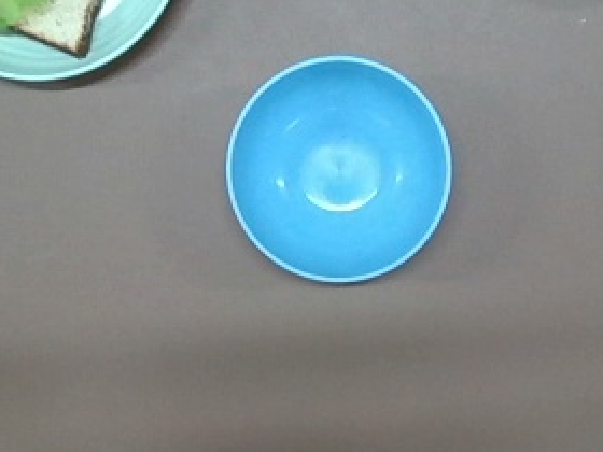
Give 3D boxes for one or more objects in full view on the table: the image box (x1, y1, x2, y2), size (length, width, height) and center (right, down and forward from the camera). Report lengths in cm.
blue bowl: [226, 56, 452, 282]; [13.2, 13.2, 4.1]; [2.4, -3.4, 53.6] cm

